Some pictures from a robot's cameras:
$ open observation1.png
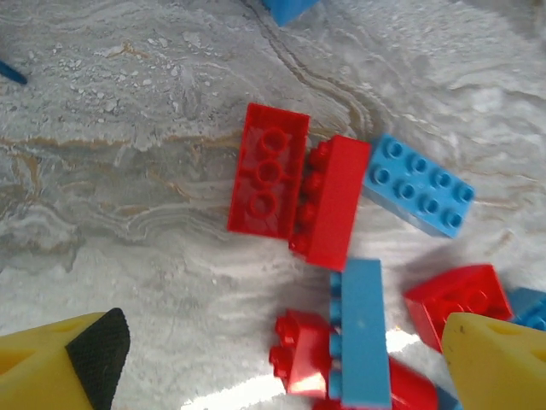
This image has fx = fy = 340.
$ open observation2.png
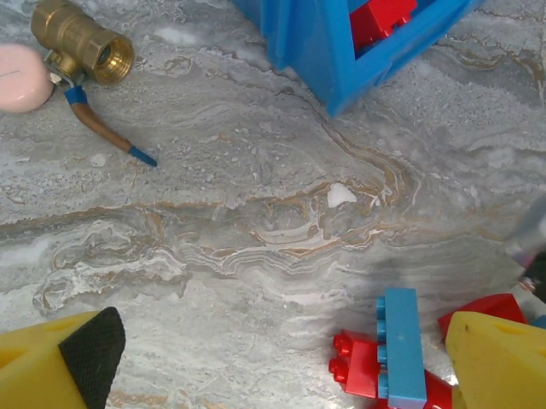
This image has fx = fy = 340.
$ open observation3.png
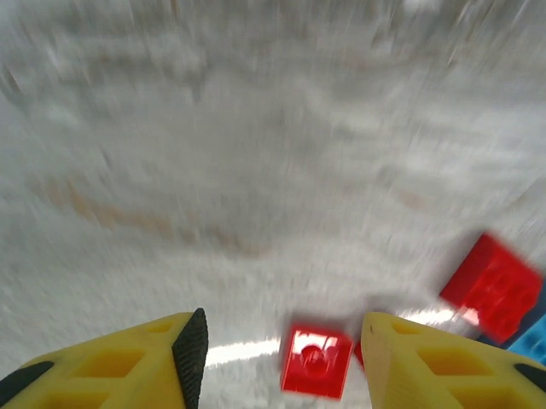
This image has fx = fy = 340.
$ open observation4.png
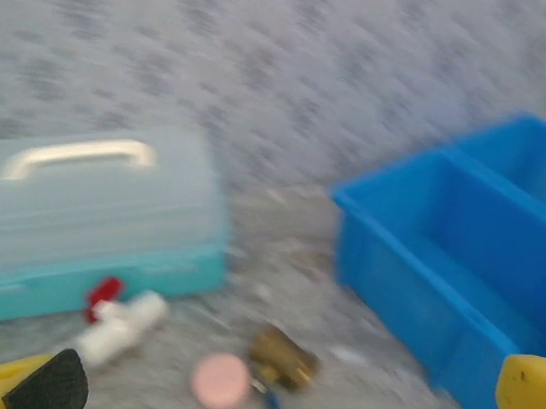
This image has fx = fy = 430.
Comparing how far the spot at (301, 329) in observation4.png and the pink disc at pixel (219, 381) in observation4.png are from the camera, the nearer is the pink disc at pixel (219, 381) in observation4.png.
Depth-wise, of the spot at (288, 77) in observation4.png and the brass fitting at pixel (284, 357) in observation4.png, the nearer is the brass fitting at pixel (284, 357) in observation4.png.
